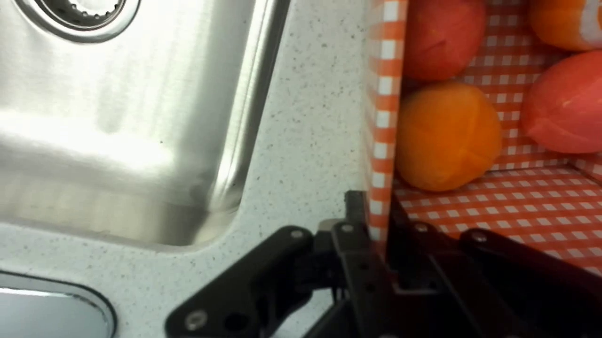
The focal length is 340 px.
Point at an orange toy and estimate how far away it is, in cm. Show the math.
Location: (448, 125)
Opposite edges: (445, 190), (453, 82)
Span in pixels = √((453 - 445)² + (190 - 82)²) = 108 px
Actual span ≈ 5.8 cm
Depth = focal length · actual span / span in pixels = 340 · 5.8 / 108 = 18.3 cm
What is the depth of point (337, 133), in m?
0.214
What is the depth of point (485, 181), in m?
0.218
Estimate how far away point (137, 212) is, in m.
0.312
